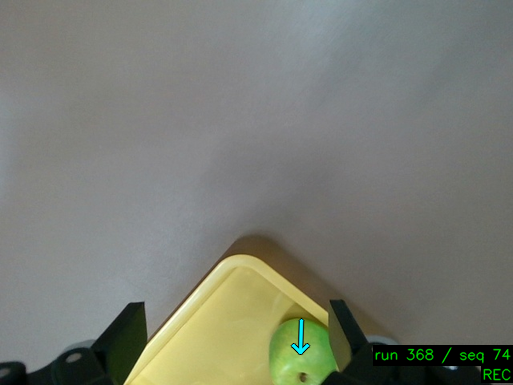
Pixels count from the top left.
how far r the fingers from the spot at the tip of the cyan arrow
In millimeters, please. From the end effector fingertips to the spot at the tip of the cyan arrow it is 205 mm.
